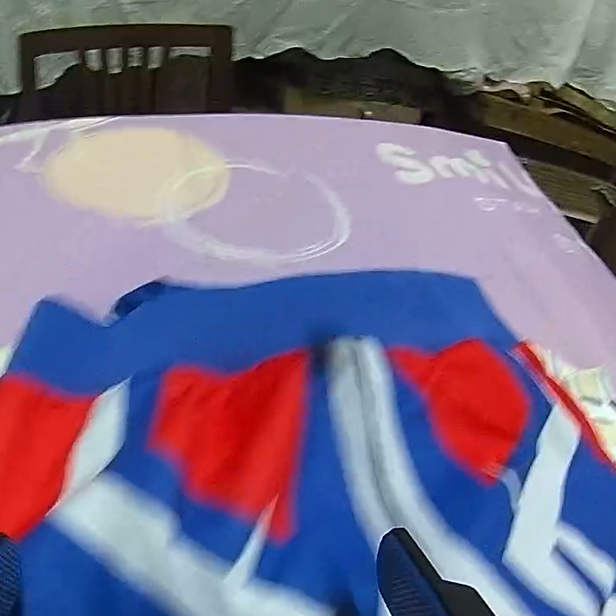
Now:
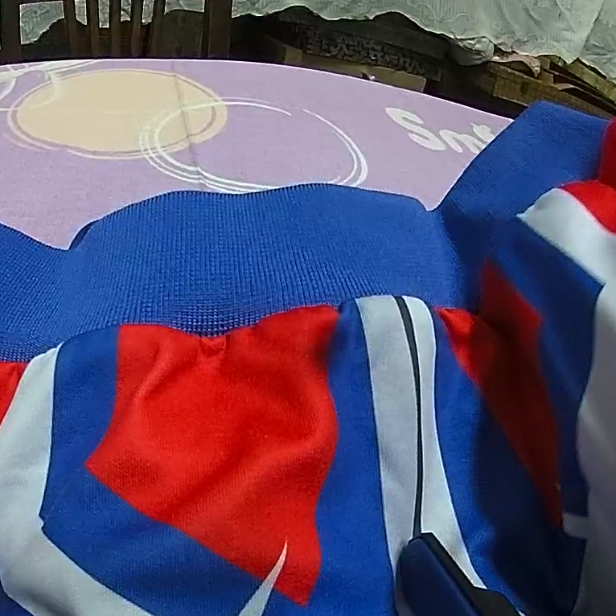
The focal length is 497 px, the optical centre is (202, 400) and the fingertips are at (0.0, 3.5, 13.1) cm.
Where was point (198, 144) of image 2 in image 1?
[207, 208]
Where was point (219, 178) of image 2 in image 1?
[226, 243]
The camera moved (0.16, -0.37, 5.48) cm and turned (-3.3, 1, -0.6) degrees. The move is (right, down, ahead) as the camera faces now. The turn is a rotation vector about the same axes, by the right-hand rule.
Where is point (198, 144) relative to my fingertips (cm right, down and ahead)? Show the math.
In image 1: (207, 208)
Lens distortion: too large to triangulate
Depth ≈ 27.9 cm
Right of the camera ≈ -0.2 cm
Down from the camera ≈ -15.9 cm
Offset = (right, down, depth) − fingertips = (-0.2, -15.9, 27.9) − (0.0, 3.5, 13.1) = (-0.2, -19.4, 14.8) cm
If I closed now, would that point be between the fingertips? no
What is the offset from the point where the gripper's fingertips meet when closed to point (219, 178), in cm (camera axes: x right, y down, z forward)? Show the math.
In image 1: (226, 243)
Lens distortion: too large to triangulate
Depth ≈ 25.2 cm
Right of the camera ≈ 1.0 cm
Down from the camera ≈ -12.2 cm
Offset = (right, down, depth) − fingertips = (1.0, -12.2, 25.2) − (0.0, 3.5, 13.1) = (1.0, -15.7, 12.1) cm
If I closed now, would that point be between the fingertips? no
